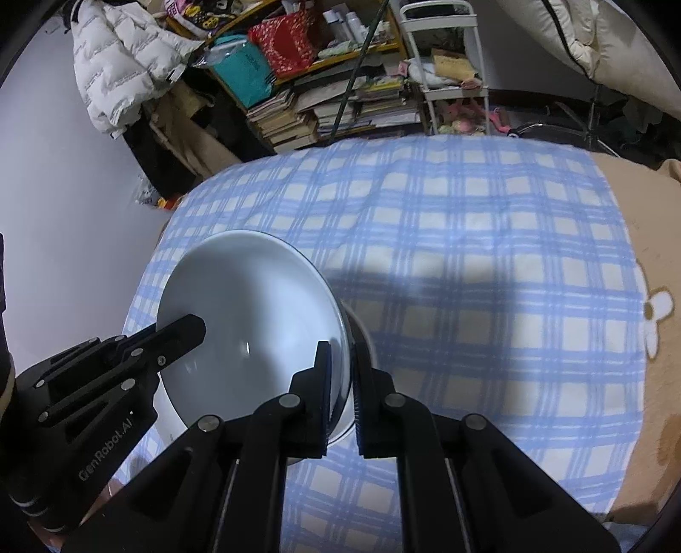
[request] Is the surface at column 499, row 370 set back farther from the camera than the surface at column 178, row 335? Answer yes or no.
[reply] yes
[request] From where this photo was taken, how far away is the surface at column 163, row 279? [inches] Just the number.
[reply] 16.7
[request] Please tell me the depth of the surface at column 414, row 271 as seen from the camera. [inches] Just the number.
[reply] 9.7
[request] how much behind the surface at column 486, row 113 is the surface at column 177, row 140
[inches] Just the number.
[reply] 10.7
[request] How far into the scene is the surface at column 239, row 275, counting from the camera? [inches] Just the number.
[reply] 5.6
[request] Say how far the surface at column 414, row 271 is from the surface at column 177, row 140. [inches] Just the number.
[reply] 45.3
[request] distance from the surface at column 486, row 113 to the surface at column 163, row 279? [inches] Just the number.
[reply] 37.2
